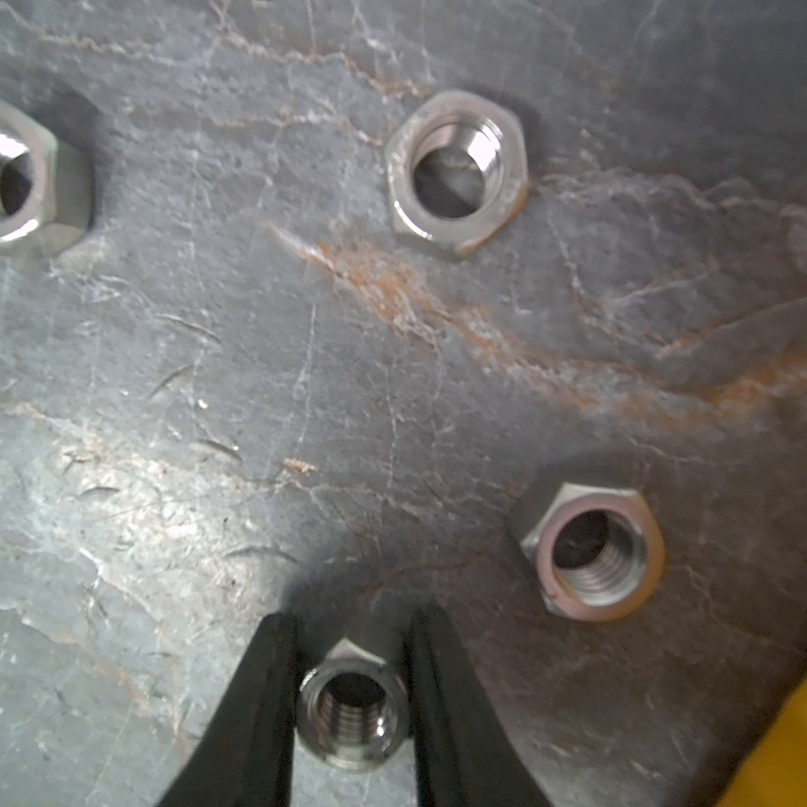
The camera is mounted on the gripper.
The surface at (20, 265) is 0 mm above the table.
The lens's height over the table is 94 mm.
